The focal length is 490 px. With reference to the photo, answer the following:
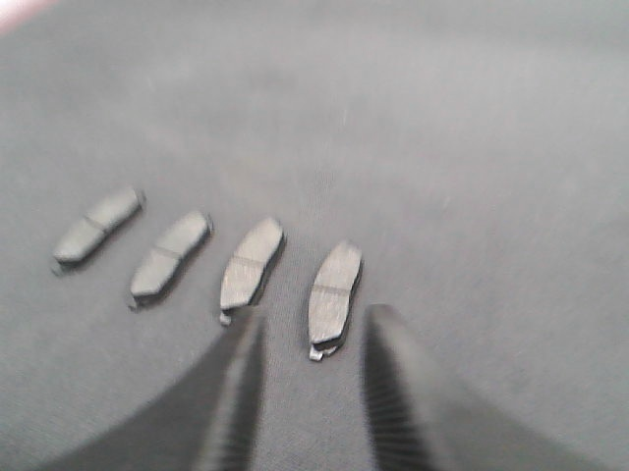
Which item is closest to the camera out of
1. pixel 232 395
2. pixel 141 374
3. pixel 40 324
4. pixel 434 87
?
pixel 232 395

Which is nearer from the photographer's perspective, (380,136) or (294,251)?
(294,251)

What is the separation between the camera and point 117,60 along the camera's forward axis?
73.5 centimetres

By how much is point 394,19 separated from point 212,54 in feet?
0.96

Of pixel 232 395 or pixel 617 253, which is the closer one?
pixel 232 395

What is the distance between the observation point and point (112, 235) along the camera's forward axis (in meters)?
0.48

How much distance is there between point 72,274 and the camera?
45.7 cm

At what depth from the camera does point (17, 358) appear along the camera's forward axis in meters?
0.40

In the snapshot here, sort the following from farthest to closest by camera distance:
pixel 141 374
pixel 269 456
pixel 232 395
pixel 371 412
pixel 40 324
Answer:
1. pixel 40 324
2. pixel 141 374
3. pixel 269 456
4. pixel 371 412
5. pixel 232 395

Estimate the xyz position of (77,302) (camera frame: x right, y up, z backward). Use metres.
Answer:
(-0.211, -0.074, -0.436)

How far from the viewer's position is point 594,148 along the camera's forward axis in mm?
530

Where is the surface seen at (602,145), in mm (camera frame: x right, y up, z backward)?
(316, 81, -533)

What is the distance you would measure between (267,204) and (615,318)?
12.76 inches

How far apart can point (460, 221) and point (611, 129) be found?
23.6cm

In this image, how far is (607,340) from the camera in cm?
37.6

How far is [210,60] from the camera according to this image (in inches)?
28.35

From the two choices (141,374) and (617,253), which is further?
(617,253)

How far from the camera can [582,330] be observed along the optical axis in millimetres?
383

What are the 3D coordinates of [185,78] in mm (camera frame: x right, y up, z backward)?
(-181, 201, -689)

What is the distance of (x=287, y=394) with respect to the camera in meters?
0.36

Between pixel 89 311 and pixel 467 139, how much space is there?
428 mm

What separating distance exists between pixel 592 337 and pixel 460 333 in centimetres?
9.9

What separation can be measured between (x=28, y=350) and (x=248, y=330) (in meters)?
0.38
